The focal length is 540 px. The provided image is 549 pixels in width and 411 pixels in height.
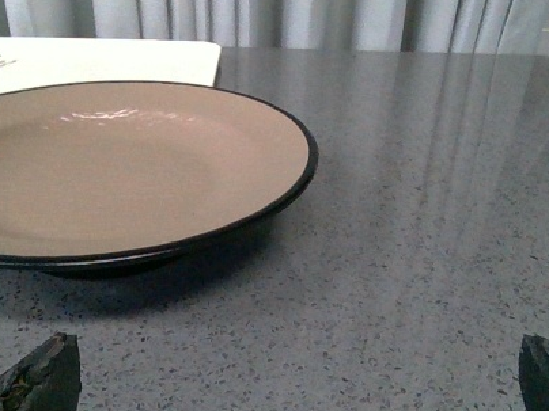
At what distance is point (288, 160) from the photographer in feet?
0.905

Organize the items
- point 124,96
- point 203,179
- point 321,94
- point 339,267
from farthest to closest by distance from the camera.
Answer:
1. point 321,94
2. point 124,96
3. point 203,179
4. point 339,267

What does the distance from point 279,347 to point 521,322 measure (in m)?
0.110

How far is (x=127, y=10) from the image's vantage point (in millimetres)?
673

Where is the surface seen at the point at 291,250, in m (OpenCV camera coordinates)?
(0.009, 0.024, 0.286)

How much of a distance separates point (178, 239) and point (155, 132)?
0.165 metres

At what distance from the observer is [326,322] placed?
0.771 feet

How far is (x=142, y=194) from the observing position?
29.7 cm

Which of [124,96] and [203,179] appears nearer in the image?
[203,179]

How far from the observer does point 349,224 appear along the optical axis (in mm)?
313

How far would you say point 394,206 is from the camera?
33.7cm

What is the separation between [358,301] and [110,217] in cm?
13.0

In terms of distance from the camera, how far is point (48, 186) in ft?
0.979

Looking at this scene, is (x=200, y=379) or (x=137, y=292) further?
(x=137, y=292)

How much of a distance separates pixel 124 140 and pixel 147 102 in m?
0.032

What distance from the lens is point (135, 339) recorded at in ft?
0.718

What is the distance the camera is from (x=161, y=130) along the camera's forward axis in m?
0.348

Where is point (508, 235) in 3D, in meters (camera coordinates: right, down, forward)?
(0.131, 0.017, 0.310)

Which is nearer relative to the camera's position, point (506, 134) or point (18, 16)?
point (506, 134)

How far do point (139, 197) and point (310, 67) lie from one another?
0.402 meters

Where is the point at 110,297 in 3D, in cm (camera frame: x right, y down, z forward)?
(-7.5, 4.2, 24.3)

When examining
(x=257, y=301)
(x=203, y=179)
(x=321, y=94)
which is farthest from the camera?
(x=321, y=94)

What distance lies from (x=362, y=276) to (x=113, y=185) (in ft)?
0.485
